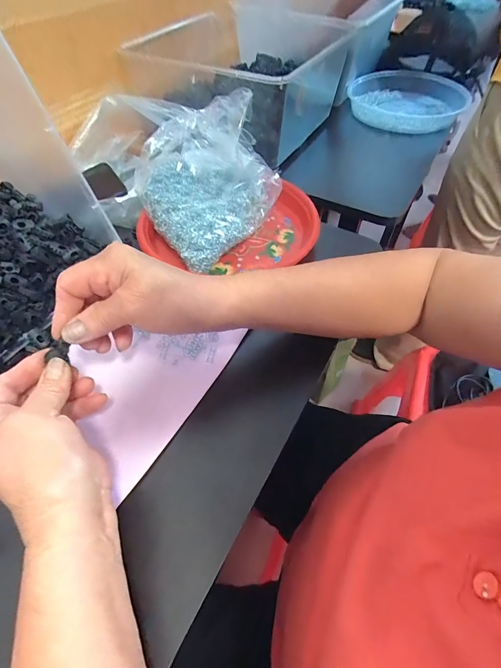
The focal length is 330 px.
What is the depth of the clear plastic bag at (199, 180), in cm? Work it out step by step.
Edge pixels: (176, 114), (233, 247)
Actual size ≈ 19.1 cm
Size in pixels = √((233 − 176)² + (247 − 114)²) = 145 px
Depth = focal length × actual size / size in pixels = 330 × 19.1 / 145 = 43.5 cm
